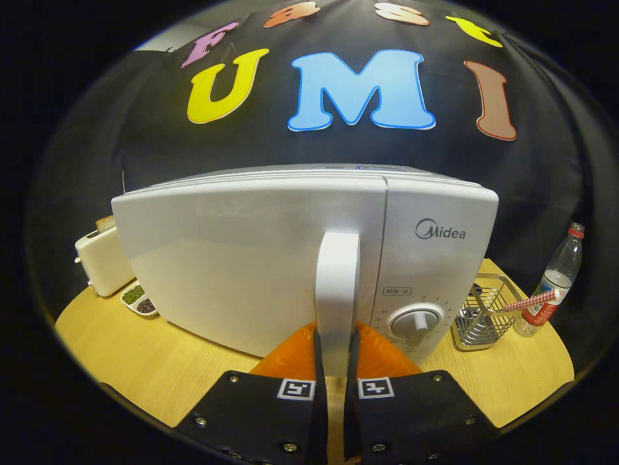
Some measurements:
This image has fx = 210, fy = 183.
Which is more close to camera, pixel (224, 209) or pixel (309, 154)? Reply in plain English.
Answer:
Pixel (224, 209) sits closer.
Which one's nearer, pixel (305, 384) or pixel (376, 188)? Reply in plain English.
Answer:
Should be pixel (305, 384).
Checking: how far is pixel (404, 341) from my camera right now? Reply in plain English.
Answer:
127 millimeters from the camera.
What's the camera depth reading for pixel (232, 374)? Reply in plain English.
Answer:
Roughly 68 millimeters.
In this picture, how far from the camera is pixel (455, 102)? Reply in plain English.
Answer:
That's 312 millimeters.
